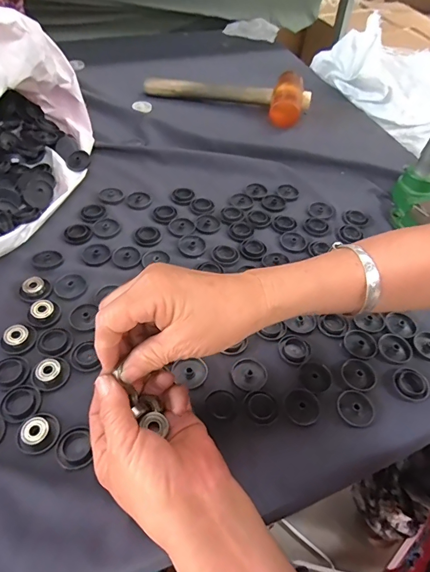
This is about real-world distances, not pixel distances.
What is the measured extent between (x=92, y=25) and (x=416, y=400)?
107.0cm

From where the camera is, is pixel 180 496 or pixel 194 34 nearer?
pixel 180 496

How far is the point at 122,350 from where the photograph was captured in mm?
283

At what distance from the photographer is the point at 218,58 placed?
2.887 ft

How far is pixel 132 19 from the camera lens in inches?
37.00

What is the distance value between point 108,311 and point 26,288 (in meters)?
0.207

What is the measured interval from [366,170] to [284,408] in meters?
0.416

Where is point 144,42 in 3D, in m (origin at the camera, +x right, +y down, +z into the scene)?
(-0.180, -0.626, 0.993)

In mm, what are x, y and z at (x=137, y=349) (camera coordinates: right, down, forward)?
(-53, 44, 268)

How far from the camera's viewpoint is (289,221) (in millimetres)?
517

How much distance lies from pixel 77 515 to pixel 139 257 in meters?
0.272

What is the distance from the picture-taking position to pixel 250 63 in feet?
2.893

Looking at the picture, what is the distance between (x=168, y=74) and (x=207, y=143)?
363mm

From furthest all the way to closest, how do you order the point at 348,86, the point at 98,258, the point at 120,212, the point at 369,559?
the point at 348,86 → the point at 369,559 → the point at 120,212 → the point at 98,258

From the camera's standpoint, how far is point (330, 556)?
0.692 meters

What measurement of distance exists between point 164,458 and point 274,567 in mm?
98

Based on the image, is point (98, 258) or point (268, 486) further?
point (98, 258)

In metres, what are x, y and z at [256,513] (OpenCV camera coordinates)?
(0.027, 0.148, 0.252)

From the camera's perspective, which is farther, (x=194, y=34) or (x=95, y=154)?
(x=194, y=34)

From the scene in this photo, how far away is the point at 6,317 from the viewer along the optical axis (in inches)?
15.66

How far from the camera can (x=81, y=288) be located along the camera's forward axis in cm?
42.9

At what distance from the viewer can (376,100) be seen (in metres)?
0.762

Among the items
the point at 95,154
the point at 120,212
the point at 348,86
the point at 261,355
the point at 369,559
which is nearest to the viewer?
the point at 261,355
